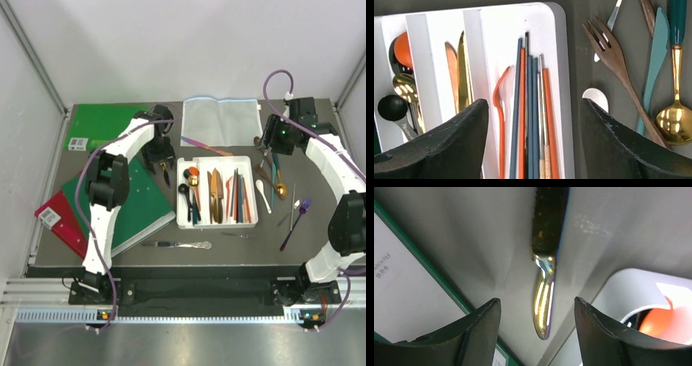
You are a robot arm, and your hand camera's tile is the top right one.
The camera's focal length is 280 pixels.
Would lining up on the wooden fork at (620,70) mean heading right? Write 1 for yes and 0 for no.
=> 1
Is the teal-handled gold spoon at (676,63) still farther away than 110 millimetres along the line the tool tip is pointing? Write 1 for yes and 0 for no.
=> 0
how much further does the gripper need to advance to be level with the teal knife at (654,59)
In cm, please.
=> 9.0 centimetres.
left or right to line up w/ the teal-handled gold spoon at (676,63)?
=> Right.
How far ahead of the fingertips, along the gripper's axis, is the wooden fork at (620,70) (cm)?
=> 9.0 centimetres.
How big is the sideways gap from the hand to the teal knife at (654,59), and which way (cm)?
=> Right 10.9 centimetres.
